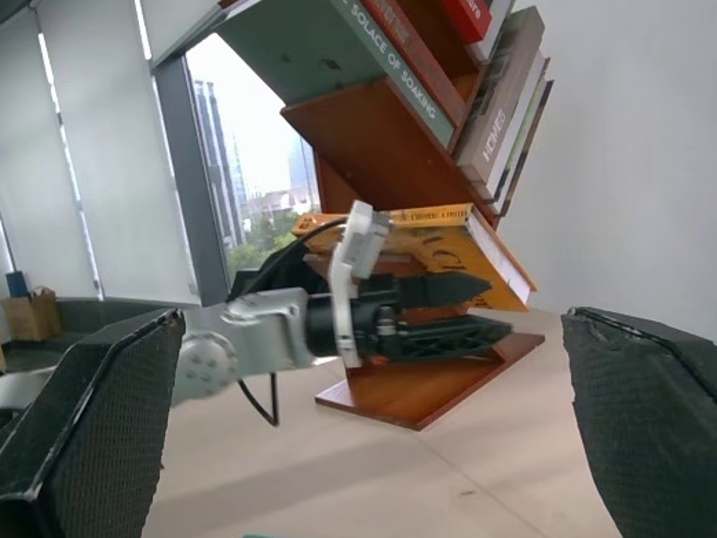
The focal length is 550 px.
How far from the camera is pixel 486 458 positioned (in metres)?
0.459

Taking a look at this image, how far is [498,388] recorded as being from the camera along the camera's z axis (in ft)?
1.919

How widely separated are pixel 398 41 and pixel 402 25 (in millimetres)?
17

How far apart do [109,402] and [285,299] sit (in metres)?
0.326

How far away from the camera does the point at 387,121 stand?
522 mm

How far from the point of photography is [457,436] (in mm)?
501

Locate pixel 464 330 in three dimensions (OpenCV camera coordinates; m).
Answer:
(0.068, 0.040, 0.356)

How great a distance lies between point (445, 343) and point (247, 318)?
13.9cm

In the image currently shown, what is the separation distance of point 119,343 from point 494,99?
1.837 feet

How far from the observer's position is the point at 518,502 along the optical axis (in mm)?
396

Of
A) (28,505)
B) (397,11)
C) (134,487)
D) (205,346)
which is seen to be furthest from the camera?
(397,11)

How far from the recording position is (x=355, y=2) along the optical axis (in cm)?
44.7

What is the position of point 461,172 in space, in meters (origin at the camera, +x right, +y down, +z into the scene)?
(0.103, -0.097, 0.553)

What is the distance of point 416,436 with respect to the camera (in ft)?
1.678

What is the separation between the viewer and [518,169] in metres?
0.618

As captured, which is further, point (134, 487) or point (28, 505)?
point (134, 487)

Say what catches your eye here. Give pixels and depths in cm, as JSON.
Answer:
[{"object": "book", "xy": [460, 233], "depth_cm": 44.2}, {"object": "bookshelf", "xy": [419, 145], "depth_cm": 53.5}]

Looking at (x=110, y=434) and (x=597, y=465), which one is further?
(x=597, y=465)
